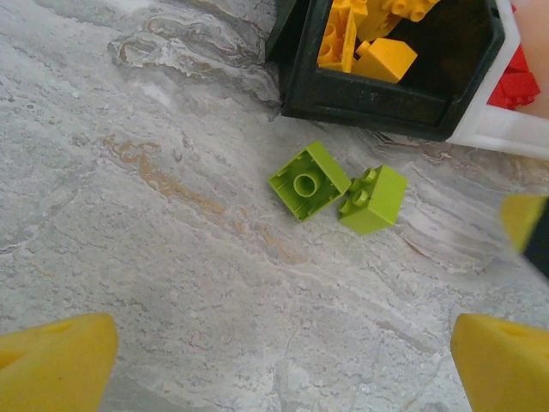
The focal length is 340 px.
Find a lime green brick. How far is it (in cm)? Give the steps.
Pixel: (311, 182)
Edges: (285, 203), (335, 162)
Apparent size = √((335 - 285)² + (203 - 162)²) = 65 px
Real size ≈ 3.5 cm
Depth = focal length × real size / apparent size = 340 × 3.5 / 65 = 18.3 cm
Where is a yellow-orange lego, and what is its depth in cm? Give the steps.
Pixel: (386, 60)
Edges: (358, 53), (410, 65)
Apparent size = √((410 - 358)² + (65 - 53)²) = 53 px
Real size ≈ 3.5 cm
Depth = focal length × real size / apparent size = 340 × 3.5 / 53 = 22.5 cm
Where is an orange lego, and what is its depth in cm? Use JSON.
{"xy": [336, 51], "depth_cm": 20.9}
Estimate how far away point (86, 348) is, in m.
0.081
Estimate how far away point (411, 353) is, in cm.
20.3
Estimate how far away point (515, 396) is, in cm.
6.9
